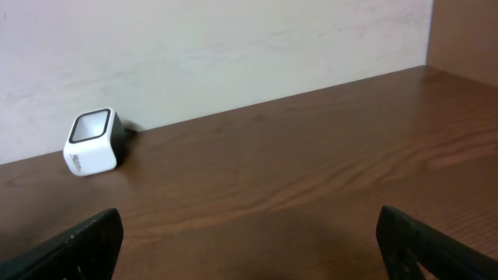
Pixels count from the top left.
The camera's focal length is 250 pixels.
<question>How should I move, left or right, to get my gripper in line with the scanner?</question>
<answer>To bring the tool in line with the scanner, nudge it left.</answer>
